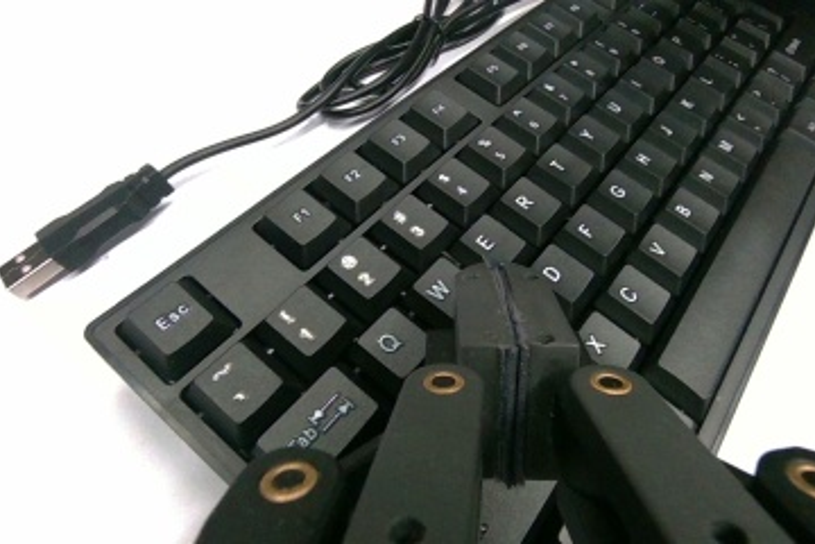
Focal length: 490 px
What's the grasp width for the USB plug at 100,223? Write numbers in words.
thirteen millimetres
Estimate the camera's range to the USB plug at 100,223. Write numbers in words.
one hundred thirty-two millimetres
